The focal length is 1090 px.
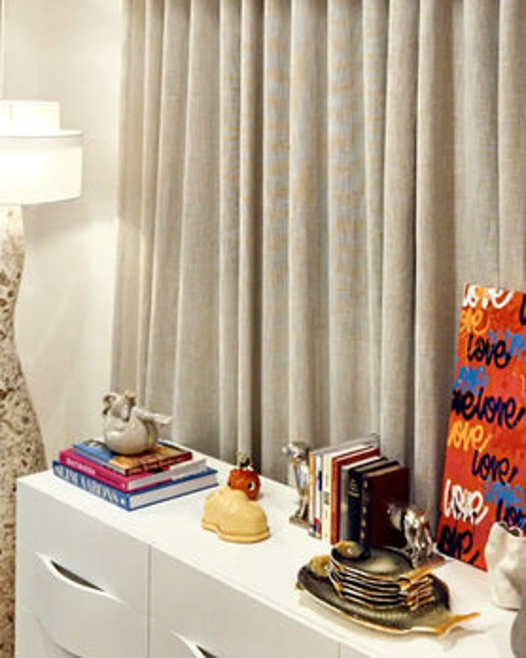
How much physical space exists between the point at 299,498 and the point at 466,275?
1.99 ft

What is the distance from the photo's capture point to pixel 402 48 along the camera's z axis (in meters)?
2.28

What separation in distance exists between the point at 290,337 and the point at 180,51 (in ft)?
2.82

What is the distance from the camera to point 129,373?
10.5 ft

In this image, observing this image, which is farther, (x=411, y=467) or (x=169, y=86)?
(x=169, y=86)

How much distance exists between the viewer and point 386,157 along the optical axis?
233 cm

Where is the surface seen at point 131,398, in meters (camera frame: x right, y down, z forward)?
(-0.32, 0.17, 2.66)

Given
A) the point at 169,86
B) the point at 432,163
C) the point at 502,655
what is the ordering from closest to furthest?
the point at 502,655, the point at 432,163, the point at 169,86

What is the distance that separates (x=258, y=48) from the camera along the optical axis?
8.83ft

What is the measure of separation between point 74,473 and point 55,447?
99cm

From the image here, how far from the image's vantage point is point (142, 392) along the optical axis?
3.13 meters

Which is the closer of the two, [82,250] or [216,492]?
[216,492]

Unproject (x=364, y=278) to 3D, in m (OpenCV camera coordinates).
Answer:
(0.23, -0.11, 2.48)

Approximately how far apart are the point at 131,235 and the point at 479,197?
4.09 ft

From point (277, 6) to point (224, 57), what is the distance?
217mm

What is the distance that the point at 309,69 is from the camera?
2517 mm

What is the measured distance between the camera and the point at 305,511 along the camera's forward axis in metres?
2.37

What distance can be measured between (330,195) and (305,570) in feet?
2.85

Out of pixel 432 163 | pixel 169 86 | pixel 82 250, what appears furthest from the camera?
pixel 82 250

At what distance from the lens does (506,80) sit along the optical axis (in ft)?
6.86

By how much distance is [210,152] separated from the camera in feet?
9.37

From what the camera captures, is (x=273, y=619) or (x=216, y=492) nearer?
(x=273, y=619)

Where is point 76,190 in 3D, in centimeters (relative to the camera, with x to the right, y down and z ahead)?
(-47, -35, 274)
